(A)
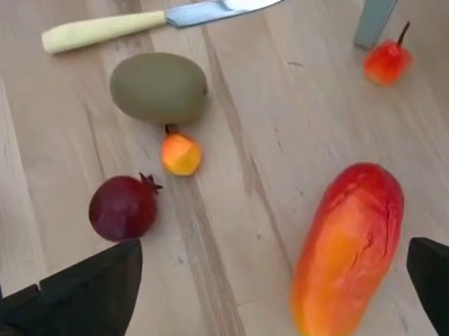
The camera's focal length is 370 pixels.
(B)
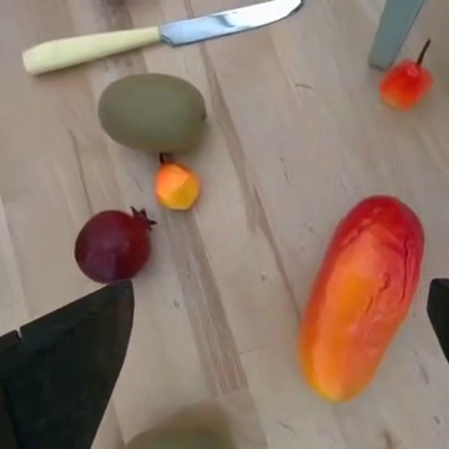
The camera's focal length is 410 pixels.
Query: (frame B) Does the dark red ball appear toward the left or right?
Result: Left.
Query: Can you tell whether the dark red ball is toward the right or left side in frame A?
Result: Left.
